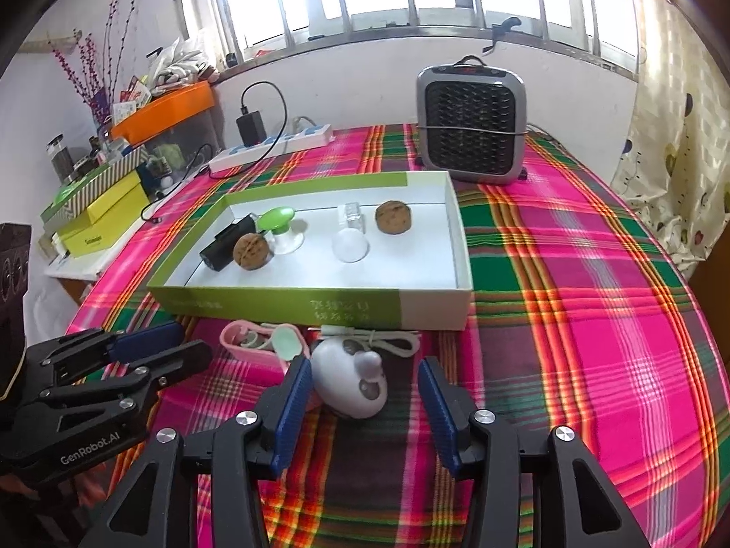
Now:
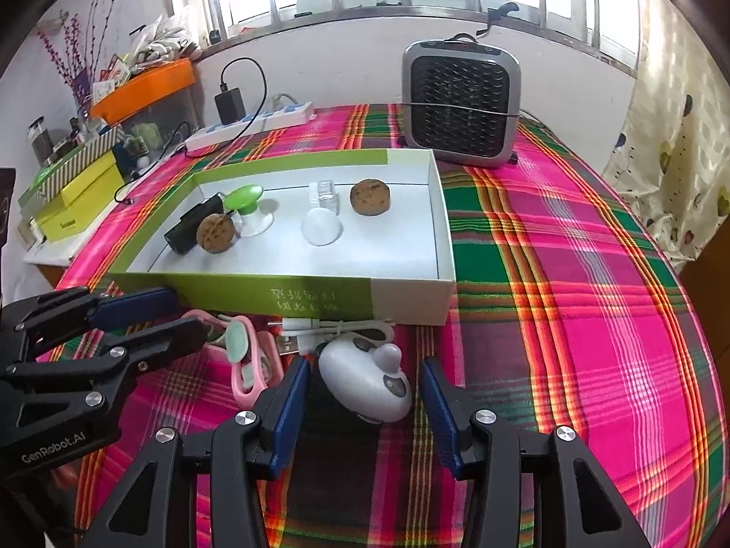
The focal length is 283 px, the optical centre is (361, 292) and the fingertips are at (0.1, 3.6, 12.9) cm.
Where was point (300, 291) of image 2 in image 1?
[336, 302]
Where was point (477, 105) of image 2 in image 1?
[487, 126]
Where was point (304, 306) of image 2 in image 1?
[339, 315]
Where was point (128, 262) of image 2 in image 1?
[164, 277]
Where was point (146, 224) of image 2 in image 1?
[180, 242]
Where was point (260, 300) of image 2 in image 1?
[296, 311]
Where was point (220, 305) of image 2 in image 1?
[259, 316]
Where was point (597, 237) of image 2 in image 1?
[604, 244]
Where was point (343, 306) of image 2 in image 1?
[374, 316]
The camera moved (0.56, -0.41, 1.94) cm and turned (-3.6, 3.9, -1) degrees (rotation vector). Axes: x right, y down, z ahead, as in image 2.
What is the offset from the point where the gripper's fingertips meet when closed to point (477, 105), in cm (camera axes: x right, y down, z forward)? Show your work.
Match in image 1: (487, 126)
Lens distortion: too large to triangulate
Estimated depth ≈ 20.0 cm
Right of the camera ≈ 10.6 cm
Down from the camera ≈ -17.1 cm
From the fingertips = (right, down, depth) - fingertips = (10.6, -17.1, 20.0) - (0.1, 3.6, 12.9) = (10.5, -20.7, 7.1) cm
If I closed now, would that point be between the fingertips? no
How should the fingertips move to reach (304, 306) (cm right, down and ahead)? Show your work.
Match in image 1: (339, 315)
Lens distortion: too large to triangulate
Estimated depth ≈ 14.1 cm
Right of the camera = (x - centre x) · depth / focal length = (304 - 361) · 14.1 / 283 = -2.8 cm
Down from the camera = (y - centre y) · depth / focal length = (306 - 292) · 14.1 / 283 = 0.7 cm
From the fingertips = (right, down, depth) - fingertips = (-2.8, 0.7, 14.1) - (0.1, 3.6, 12.9) = (-2.9, -2.9, 1.2) cm
If I closed now, would that point be between the fingertips? no
